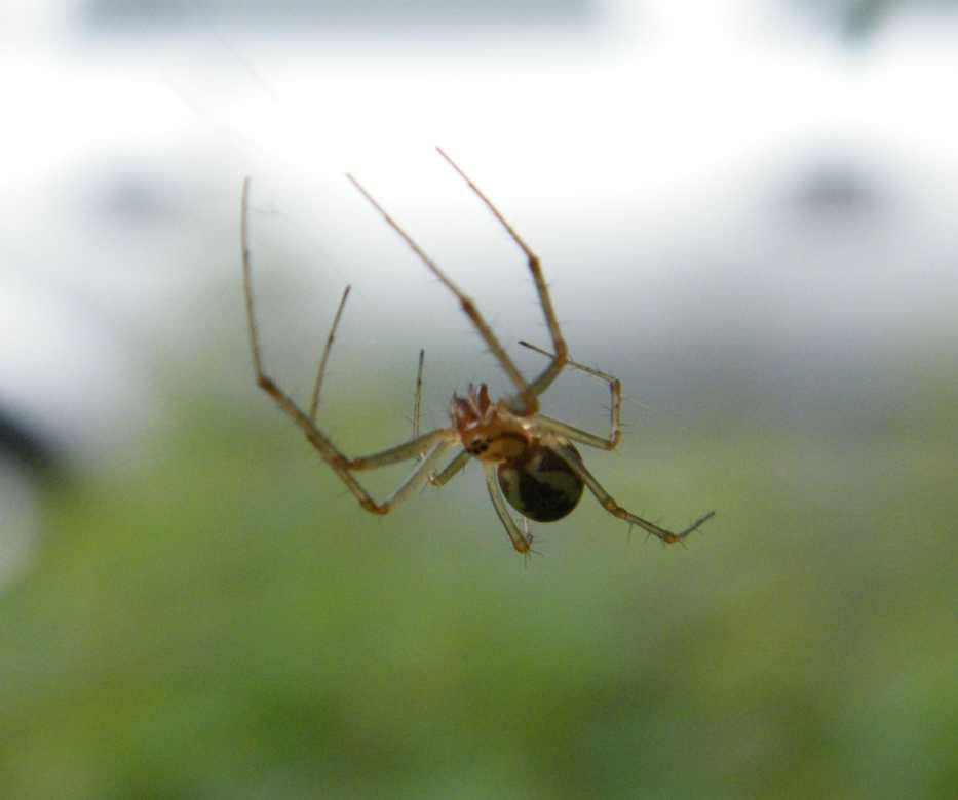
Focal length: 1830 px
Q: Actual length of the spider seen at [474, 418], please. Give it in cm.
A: 1.9 centimetres.
